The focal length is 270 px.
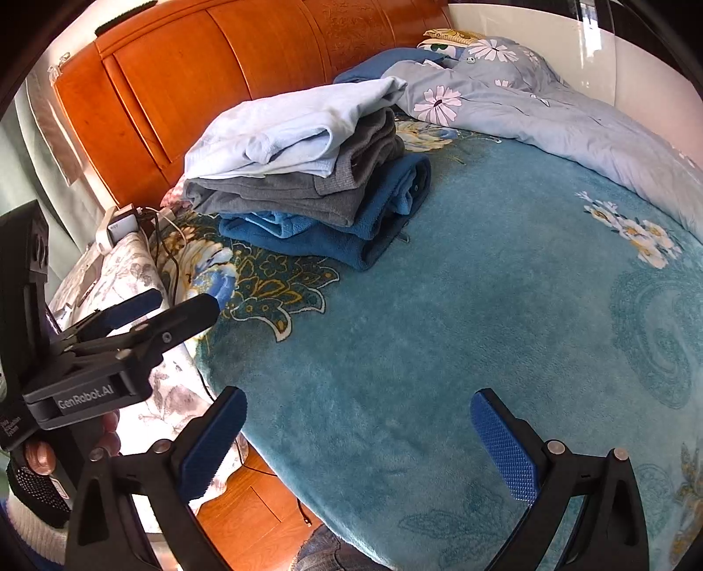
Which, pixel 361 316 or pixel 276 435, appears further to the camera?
pixel 361 316

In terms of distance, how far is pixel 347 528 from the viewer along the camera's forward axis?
0.15 m

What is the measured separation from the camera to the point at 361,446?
180 millimetres

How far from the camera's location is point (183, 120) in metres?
0.42

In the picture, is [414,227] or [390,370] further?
[414,227]

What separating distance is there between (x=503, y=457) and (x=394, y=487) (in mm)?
113

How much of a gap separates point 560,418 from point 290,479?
0.714ft

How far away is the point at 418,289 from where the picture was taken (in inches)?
9.88

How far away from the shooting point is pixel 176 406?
1.070 feet

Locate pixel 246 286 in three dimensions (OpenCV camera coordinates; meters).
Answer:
(-0.130, -0.028, 0.300)

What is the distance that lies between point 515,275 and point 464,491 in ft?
0.67

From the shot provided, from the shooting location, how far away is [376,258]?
28.1cm

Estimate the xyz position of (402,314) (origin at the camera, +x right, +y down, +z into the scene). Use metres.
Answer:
(0.041, 0.004, 0.239)

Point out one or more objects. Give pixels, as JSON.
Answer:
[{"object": "floral quilt", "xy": [549, 114]}]

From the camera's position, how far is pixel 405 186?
0.29 meters

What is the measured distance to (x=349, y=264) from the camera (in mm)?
274

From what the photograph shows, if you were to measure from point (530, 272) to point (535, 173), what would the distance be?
260 millimetres

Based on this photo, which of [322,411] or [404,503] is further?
[322,411]
